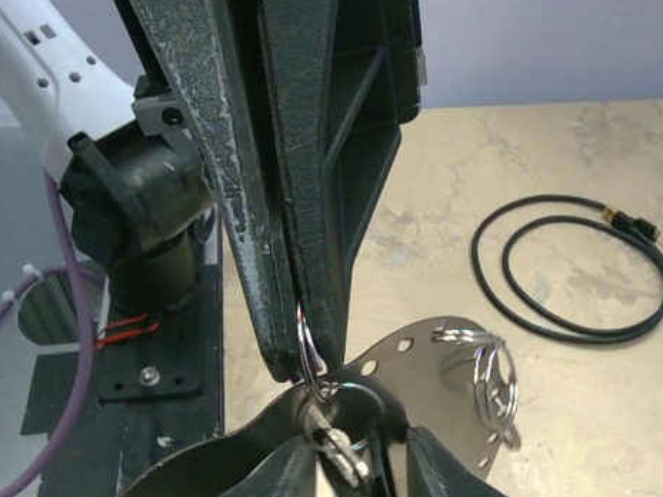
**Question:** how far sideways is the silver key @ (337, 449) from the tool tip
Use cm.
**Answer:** Left 0.5 cm.

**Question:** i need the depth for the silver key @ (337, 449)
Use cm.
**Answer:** 12.6 cm.

